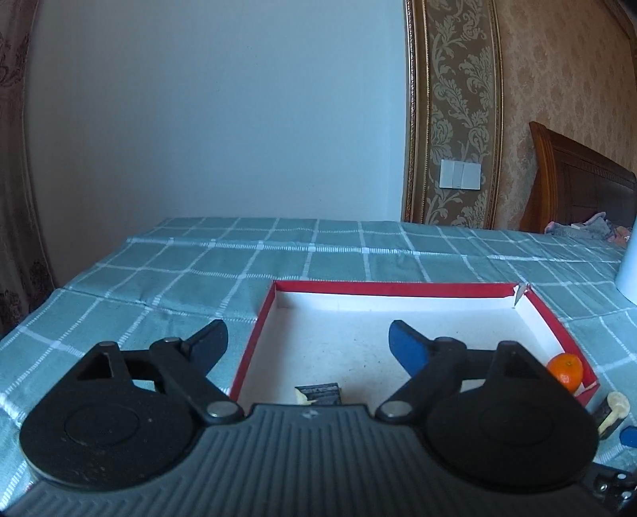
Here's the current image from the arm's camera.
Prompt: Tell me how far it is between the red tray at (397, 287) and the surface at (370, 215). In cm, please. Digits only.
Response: 58.9

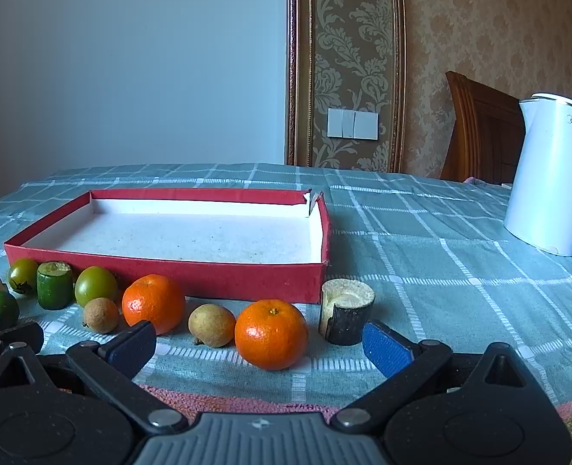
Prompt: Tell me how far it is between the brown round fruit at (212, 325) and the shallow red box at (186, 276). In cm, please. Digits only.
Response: 5.7

